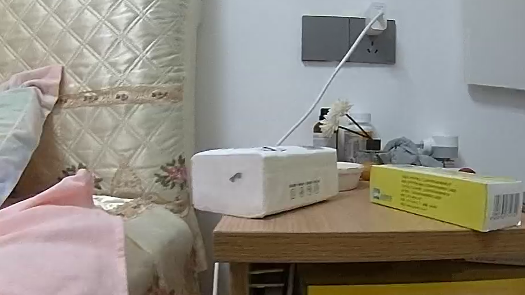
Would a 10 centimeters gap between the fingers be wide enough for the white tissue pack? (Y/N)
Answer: Y
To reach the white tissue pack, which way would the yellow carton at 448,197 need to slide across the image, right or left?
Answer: left
